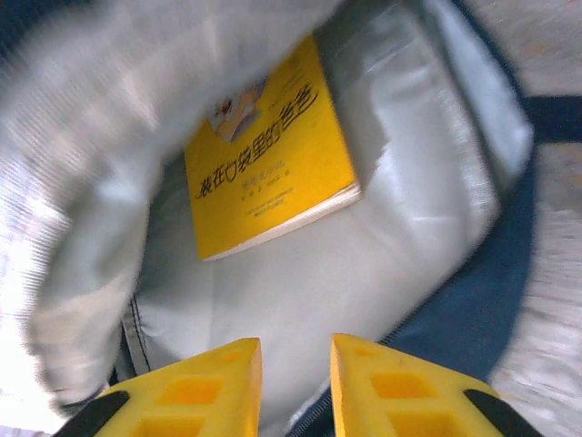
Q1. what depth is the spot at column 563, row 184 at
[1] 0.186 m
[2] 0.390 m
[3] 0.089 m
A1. [1]

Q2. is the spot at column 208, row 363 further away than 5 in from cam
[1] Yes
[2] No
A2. [2]

